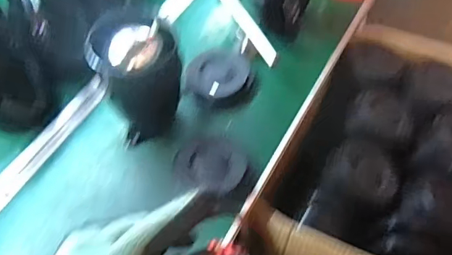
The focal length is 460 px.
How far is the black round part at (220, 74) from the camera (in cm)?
83.5
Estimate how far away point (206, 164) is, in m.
0.707
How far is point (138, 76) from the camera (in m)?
0.668
